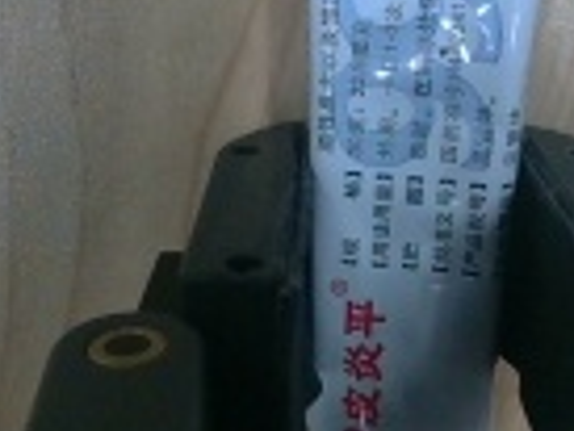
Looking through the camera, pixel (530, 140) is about 3.8 inches away.
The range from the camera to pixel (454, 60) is 2.9 inches.
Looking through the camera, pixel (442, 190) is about 3.0 inches away.
